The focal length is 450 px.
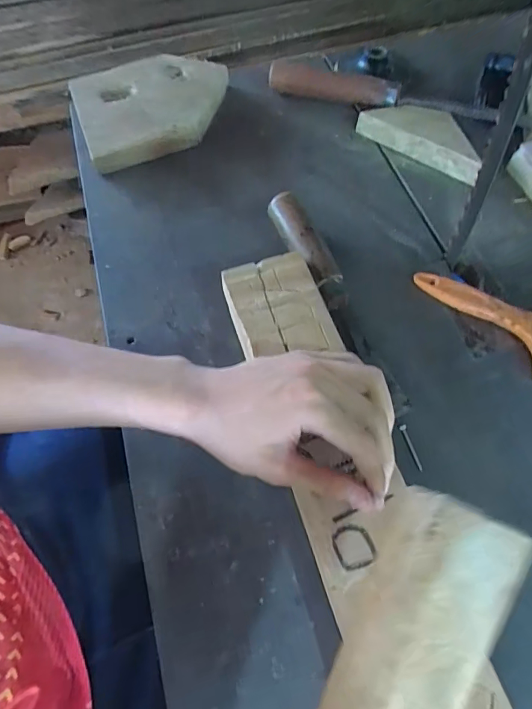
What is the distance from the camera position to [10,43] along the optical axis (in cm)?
113.2

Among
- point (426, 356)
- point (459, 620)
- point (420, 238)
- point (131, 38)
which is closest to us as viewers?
point (459, 620)

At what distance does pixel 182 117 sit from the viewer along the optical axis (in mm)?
487

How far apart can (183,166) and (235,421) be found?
0.342m

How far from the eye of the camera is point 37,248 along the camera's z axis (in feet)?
4.404

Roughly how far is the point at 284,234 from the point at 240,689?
1.134 ft

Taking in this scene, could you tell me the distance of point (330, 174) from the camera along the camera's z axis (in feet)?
1.549

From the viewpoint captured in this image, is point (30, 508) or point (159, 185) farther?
point (159, 185)

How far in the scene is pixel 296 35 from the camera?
1188 mm

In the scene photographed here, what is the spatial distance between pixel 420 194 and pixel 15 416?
42.0 cm

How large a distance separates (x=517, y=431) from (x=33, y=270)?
1354 millimetres

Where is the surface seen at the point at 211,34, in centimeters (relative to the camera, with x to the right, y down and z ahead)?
(-14.3, -84.1, 117.4)

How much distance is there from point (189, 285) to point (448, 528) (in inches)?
11.90

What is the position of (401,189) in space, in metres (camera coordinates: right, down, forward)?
(0.142, -0.172, 0.468)

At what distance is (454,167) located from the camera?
460 mm

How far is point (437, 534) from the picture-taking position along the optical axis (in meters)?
0.193

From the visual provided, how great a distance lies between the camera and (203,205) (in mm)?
467

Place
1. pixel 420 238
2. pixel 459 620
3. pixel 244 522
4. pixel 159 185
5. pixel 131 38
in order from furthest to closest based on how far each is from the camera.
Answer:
pixel 131 38 > pixel 159 185 > pixel 420 238 > pixel 244 522 > pixel 459 620

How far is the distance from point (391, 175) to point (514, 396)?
0.862ft

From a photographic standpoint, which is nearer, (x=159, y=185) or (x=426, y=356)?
(x=426, y=356)

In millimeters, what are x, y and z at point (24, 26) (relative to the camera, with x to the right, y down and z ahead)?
(-609, -829, 1130)

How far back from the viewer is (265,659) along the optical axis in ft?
0.941

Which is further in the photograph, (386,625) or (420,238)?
(420,238)
